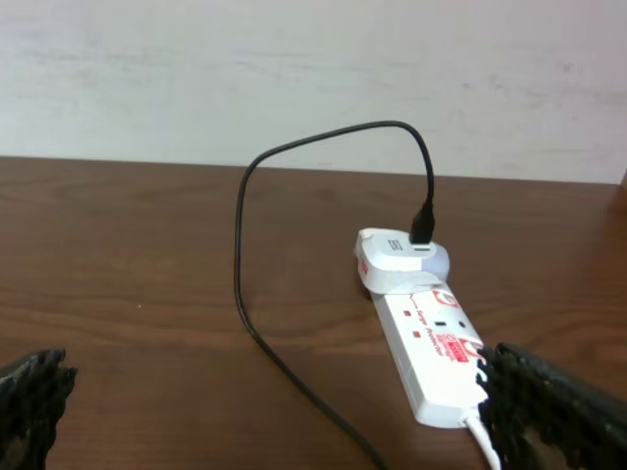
Scanning sideways across the image, starting from which edge, left or right, would the black plug turn up sooner?

right

From the wrist camera's view, which side of the white adapter faces away from the gripper: right or left?

right

After a horizontal flip of this photo, the black plug would be on which side of the gripper: right or left?

left

